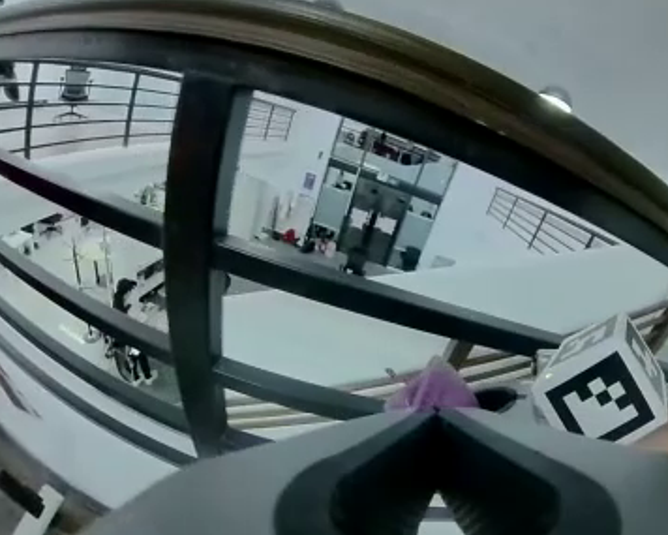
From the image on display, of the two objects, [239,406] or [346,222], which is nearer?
[239,406]

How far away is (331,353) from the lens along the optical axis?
2.221 meters

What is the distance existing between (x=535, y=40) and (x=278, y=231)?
747.5 centimetres

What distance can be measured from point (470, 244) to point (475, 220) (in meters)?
0.721

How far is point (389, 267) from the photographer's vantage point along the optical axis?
8232 mm

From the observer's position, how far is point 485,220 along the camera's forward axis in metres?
6.770

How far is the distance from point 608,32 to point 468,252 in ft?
20.162

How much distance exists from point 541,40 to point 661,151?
2.448 metres

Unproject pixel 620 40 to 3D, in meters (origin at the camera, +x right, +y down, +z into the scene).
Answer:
(3.132, -2.887, 1.664)

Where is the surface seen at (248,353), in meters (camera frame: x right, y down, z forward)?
(-0.733, 0.710, 2.409)

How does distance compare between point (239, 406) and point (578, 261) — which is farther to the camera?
point (239, 406)

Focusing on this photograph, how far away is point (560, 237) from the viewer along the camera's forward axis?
3.499 meters

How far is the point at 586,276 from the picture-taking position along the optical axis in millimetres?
1530

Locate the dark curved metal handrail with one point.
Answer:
(387, 51)

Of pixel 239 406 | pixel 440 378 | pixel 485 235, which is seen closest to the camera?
pixel 440 378

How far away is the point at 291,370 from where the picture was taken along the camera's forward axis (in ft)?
7.765

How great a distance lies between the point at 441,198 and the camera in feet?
24.107

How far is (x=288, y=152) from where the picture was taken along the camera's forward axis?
7.494 meters
